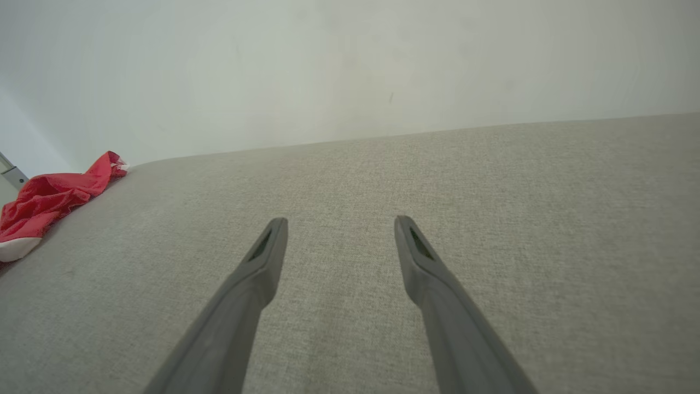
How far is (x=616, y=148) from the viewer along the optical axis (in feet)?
0.645

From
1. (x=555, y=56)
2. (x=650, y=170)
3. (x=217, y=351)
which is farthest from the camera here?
(x=555, y=56)

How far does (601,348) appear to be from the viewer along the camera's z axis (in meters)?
0.100

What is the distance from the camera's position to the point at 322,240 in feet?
0.597

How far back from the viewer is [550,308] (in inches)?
4.55

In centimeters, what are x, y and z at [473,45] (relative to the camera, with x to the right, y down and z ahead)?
(17.9, -25.0, 38.4)

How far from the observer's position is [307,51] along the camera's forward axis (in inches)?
17.83

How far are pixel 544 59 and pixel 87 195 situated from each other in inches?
26.66

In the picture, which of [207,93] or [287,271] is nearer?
[287,271]

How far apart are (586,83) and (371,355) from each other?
1.589 feet

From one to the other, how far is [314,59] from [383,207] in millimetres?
382

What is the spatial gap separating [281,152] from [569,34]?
41.6 cm

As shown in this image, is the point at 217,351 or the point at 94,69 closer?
the point at 217,351

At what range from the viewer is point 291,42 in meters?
0.451

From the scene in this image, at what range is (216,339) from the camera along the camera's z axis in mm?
62

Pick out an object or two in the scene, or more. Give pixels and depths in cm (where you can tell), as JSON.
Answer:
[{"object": "pale wall", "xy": [350, 66], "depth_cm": 44.9}, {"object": "garment", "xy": [48, 200]}]

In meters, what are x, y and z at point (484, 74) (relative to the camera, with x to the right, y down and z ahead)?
(0.202, -0.216, 0.401)

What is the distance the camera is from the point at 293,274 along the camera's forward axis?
0.540 feet
